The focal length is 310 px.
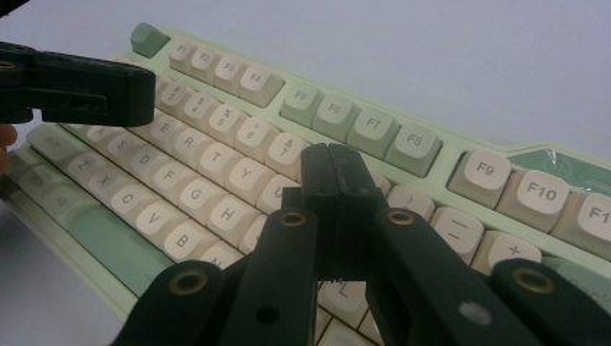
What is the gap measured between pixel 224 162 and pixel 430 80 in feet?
0.449

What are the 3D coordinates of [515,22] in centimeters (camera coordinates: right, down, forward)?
(14.2, -10.2, 21.0)

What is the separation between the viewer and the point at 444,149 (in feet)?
0.437

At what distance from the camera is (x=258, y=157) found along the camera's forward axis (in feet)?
0.475

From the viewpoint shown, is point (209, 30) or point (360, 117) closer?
point (360, 117)

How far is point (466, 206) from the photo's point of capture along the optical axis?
0.120 m

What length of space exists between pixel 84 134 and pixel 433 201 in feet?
0.590

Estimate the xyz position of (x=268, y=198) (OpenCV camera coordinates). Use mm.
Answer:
(-15, 11, 132)

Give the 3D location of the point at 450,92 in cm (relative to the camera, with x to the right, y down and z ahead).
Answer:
(8.7, -4.8, 18.8)

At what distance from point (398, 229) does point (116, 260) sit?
12.2cm

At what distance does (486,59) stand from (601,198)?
0.123m

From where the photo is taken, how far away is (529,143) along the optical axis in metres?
0.129

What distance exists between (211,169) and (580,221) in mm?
142

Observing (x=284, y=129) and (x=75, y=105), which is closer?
(x=75, y=105)

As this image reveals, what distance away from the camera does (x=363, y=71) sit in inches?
8.14

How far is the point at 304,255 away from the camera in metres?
0.059

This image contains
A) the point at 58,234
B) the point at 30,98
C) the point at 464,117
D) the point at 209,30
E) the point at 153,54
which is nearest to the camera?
the point at 30,98

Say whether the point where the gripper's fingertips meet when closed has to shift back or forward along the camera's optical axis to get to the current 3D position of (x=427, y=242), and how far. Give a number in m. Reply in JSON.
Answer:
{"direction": "back", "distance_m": 0.050}

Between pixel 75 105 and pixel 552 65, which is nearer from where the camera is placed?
pixel 75 105

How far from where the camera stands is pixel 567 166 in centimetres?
12.0

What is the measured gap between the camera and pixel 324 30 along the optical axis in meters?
0.233

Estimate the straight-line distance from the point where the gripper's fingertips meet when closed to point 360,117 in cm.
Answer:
4.2

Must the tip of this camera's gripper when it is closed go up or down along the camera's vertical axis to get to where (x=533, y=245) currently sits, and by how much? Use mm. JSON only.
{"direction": "down", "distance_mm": 18}

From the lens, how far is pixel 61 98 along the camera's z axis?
0.380 feet

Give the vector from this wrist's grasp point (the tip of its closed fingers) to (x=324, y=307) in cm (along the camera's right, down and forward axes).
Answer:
(-0.2, 4.1, -0.2)

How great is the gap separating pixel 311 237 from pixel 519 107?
6.73 inches

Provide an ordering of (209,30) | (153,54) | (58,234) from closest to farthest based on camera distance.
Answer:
(58,234)
(153,54)
(209,30)
